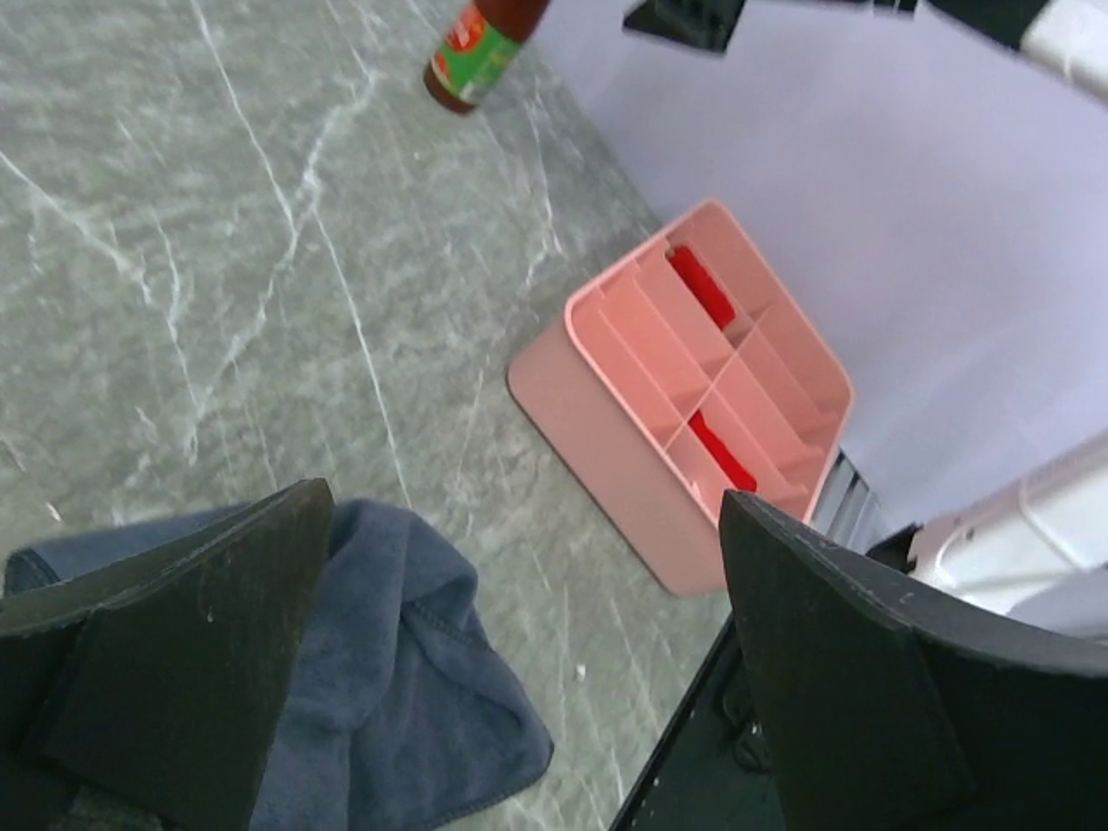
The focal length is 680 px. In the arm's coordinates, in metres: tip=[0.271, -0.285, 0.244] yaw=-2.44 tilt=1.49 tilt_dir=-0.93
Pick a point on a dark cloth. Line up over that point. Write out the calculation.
Dark cloth: pixel (409, 727)
Going straight down, the gripper lands at: (235, 681)
Error right in the picture ≈ 0.083 m
Error up in the picture ≈ -0.011 m
Picture right, in the arm's axes = (cos(yaw), sin(yaw)) = (cos(-2.44), sin(-2.44)) = (-0.764, -0.645)
Picture up, in the arm's axes = (-sin(yaw), cos(yaw)) = (0.645, -0.764)
Move = error right × picture right + error up × picture up = 0.083 × (-0.764, -0.645) + (-0.011) × (0.645, -0.764) = (-0.071, -0.045) m
Goal = tip + move = (0.271, -0.285) + (-0.071, -0.045) = (0.200, -0.330) m
Distance to move = √((-0.071)² + (-0.045)²) = 0.084 m
Lined up already (within 0.02 m)? 0.084 ≥ 0.02, so no
